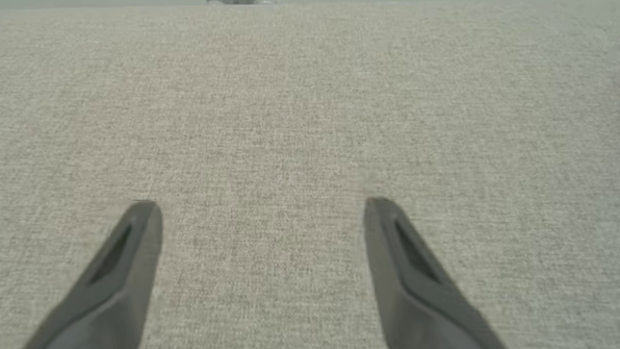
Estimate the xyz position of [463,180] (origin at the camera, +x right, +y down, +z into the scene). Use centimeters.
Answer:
(6.0, 0.3, 21.4)

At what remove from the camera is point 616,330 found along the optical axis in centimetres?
16.9

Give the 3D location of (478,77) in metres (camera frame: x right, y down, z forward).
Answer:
(0.085, -0.050, 0.277)

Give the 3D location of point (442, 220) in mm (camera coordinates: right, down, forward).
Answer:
(48, 17, 198)

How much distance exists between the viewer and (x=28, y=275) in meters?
0.169

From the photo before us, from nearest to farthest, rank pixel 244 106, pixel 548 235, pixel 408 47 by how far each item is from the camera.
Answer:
1. pixel 548 235
2. pixel 244 106
3. pixel 408 47

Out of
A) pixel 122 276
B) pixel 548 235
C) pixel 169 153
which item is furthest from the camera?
pixel 169 153

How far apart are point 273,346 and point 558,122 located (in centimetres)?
17.2

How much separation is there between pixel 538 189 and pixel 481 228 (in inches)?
1.41

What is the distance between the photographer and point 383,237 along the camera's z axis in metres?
0.096

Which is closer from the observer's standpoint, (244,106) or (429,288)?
(429,288)

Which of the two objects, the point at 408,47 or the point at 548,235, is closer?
the point at 548,235

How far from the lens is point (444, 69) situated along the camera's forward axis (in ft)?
0.930

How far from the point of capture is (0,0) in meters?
0.643

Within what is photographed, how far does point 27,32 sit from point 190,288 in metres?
0.251

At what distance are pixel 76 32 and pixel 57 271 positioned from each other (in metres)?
0.205

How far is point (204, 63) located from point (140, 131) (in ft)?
0.227

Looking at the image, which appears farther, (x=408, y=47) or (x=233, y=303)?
(x=408, y=47)

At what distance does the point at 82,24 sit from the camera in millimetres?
332

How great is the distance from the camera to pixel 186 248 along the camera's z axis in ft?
0.593

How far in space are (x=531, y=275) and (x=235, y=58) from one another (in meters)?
0.184

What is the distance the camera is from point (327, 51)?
29.8 centimetres

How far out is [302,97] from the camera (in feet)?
0.840
